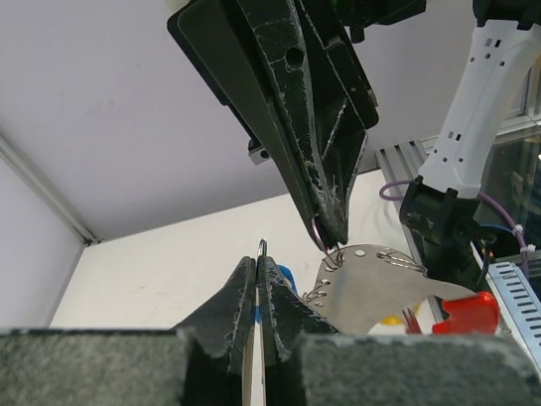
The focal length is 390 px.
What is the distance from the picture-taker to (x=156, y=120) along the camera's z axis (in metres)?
0.744

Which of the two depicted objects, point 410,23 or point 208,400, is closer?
point 208,400

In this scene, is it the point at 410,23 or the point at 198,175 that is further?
the point at 198,175

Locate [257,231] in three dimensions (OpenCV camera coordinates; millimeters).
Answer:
(-25, 56, 755)

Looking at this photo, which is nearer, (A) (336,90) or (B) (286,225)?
(A) (336,90)

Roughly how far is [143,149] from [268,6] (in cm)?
67.7

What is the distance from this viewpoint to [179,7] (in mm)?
180

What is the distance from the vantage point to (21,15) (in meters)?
0.623

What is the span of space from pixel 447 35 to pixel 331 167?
59.9cm

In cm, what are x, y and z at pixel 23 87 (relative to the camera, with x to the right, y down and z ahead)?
(-45.7, -21.3, 70.9)

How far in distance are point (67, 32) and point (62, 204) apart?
413 millimetres

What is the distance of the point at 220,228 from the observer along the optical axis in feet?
2.612

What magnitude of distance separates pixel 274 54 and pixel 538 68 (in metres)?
0.715

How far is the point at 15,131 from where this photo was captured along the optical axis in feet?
2.538

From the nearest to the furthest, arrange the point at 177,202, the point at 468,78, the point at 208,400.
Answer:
the point at 208,400
the point at 468,78
the point at 177,202

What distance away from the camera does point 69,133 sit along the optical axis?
0.771m

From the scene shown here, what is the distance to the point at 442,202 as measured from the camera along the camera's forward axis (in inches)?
18.79

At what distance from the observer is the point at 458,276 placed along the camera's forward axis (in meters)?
0.531

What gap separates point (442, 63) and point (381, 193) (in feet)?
0.806

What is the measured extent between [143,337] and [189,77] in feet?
2.307

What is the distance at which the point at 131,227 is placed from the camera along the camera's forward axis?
3.118ft

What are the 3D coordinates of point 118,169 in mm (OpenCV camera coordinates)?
(-327, -72, 829)

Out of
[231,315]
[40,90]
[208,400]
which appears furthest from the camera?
[40,90]
